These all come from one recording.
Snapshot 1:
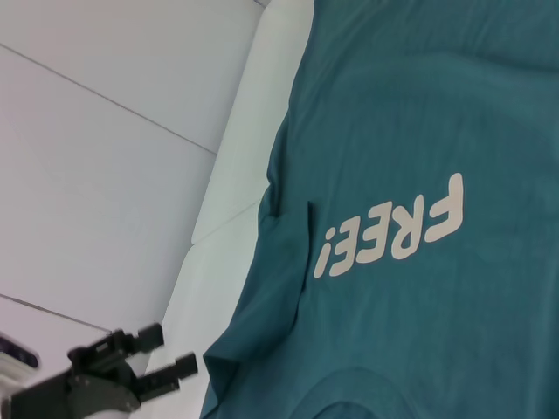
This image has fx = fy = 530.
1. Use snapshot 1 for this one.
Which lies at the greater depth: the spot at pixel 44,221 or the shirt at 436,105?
the spot at pixel 44,221
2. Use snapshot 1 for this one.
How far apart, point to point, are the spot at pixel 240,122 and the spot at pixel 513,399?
about 0.786 m
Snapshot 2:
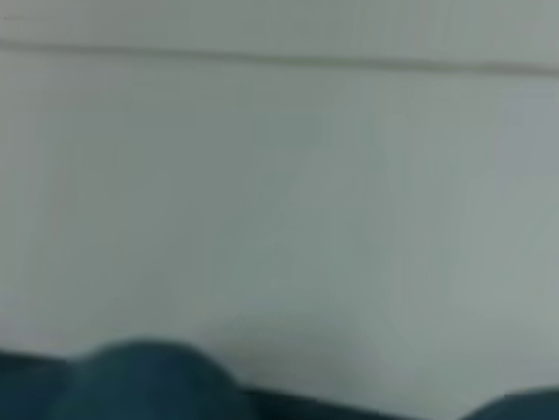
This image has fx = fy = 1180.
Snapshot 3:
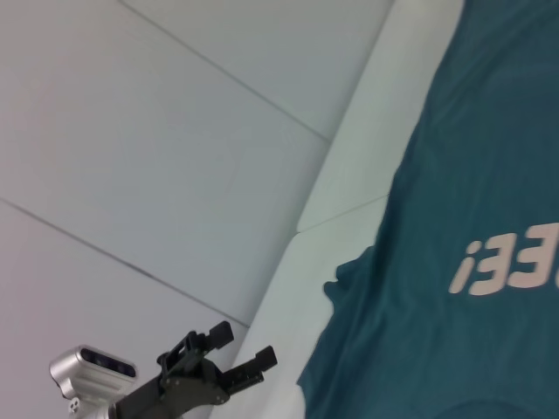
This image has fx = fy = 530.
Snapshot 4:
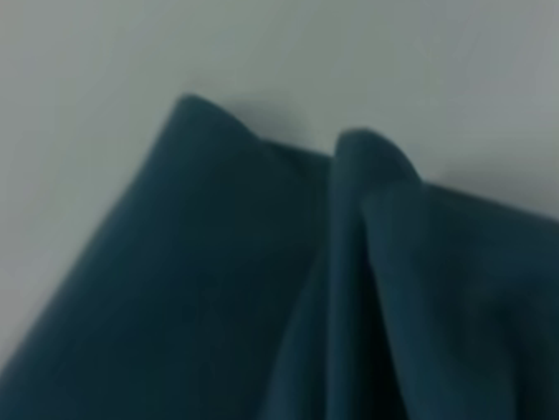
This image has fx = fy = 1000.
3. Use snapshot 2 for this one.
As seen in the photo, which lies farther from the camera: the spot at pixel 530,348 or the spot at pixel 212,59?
the spot at pixel 212,59
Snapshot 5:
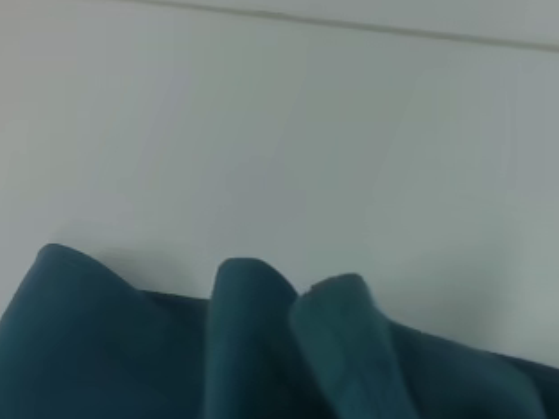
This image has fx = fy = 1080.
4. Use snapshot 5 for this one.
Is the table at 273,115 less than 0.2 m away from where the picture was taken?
no
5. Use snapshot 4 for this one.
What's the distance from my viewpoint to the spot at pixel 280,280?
about 0.296 m
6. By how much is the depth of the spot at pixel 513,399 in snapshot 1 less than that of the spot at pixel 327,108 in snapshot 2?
0.066 m
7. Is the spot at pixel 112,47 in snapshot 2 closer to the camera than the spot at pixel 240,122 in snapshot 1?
yes
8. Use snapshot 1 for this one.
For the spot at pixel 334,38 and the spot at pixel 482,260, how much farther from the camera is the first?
about 0.389 m
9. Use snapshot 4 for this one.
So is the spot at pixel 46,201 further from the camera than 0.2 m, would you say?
yes
